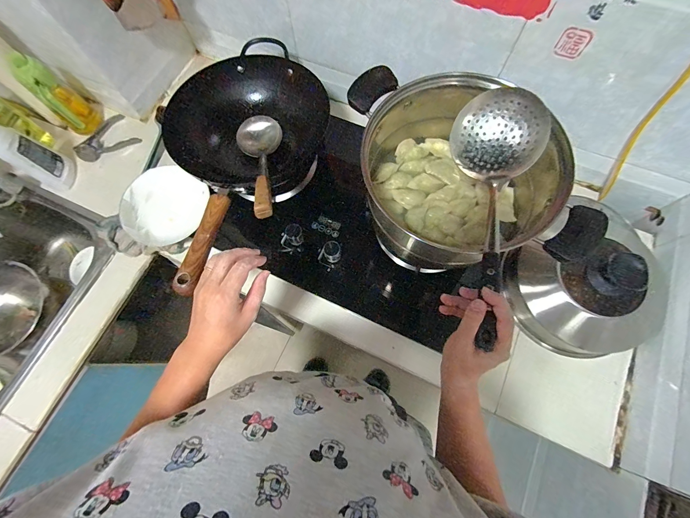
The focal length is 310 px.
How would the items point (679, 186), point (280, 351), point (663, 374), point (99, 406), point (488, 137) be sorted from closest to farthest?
point (488, 137) → point (663, 374) → point (679, 186) → point (99, 406) → point (280, 351)

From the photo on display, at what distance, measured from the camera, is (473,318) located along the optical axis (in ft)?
1.190

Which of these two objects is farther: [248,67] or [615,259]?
[248,67]

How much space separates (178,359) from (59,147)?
2.729 feet

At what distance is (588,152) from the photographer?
665mm

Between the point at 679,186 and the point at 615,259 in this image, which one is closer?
the point at 615,259

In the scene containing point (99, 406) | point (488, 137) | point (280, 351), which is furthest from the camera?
point (280, 351)

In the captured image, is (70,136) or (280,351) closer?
(70,136)

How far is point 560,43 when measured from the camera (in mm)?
505

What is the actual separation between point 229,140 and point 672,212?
38.17 inches

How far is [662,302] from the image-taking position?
60.9cm

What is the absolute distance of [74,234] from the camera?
3.003 feet

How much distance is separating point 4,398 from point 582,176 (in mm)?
1344

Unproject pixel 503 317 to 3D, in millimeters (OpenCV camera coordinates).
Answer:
(178, 66, 351)

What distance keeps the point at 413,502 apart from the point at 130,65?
39.80 inches

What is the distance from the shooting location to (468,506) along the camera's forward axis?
0.870 feet

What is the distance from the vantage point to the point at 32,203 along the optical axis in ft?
2.654

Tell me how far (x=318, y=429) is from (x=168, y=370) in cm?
20.7

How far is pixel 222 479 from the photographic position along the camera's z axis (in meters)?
0.222

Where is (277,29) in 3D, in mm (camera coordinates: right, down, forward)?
(-156, -528, 718)

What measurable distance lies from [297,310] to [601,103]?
695 millimetres

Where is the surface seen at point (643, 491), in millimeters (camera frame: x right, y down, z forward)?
(479, 373, 500)

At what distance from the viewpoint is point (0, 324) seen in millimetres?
806
